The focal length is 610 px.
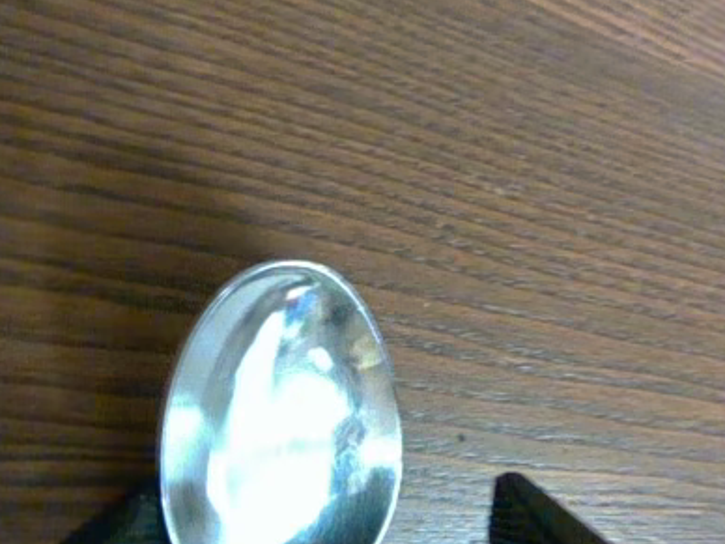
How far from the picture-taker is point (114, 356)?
9.5 centimetres

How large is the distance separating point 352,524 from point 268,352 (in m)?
0.033

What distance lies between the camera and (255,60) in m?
0.106

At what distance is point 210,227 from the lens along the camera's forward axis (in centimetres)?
10.2

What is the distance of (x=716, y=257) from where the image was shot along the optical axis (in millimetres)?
149

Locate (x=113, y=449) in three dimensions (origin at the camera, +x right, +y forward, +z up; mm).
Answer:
(-40, 94, -28)

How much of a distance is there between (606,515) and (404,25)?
11.2 cm

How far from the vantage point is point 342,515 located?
9.8 cm

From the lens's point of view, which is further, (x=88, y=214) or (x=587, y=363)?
(x=587, y=363)

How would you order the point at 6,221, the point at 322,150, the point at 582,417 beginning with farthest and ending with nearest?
the point at 582,417 > the point at 322,150 > the point at 6,221

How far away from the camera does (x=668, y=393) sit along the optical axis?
141 mm

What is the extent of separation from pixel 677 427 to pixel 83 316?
0.130 m

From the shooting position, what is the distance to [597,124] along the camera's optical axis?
0.136m

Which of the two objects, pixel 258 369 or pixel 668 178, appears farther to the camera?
pixel 668 178

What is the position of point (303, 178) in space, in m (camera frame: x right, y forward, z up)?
(-0.011, 0.109, 0.017)

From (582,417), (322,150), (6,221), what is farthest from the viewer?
(582,417)

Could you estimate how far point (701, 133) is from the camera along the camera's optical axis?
14.8 centimetres

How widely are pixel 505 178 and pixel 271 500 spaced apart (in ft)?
0.252

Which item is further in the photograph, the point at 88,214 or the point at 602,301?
the point at 602,301

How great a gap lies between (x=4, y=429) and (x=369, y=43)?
90mm

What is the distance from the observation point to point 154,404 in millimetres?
97

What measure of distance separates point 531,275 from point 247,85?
6.8 centimetres

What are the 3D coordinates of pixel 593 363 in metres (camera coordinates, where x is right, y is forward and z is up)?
(0.050, 0.133, -0.020)
